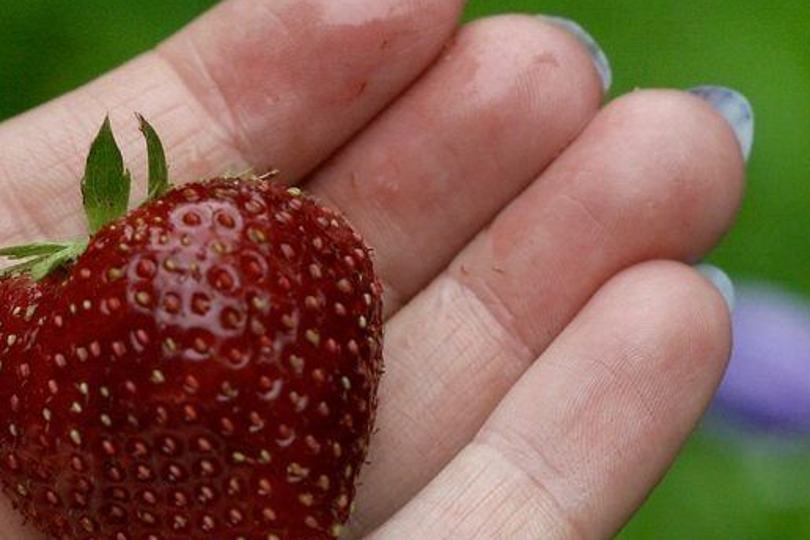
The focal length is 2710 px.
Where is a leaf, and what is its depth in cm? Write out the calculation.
Location: (104, 181)
Edges: (96, 232), (107, 118)
Span in the image = sqrt((107 - 96)^2 + (232 - 118)^2) = 115 px
True span ≈ 1.0 cm
Distance from the camera = focal length * true span / span in the image = 2710 * 1.0 / 115 = 23.6 cm
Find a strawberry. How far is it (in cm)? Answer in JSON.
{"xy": [183, 378], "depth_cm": 24.0}
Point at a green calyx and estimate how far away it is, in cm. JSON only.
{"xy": [93, 200], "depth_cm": 25.1}
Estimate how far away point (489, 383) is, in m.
0.265
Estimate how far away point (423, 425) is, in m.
0.264
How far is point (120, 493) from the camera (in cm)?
24.5
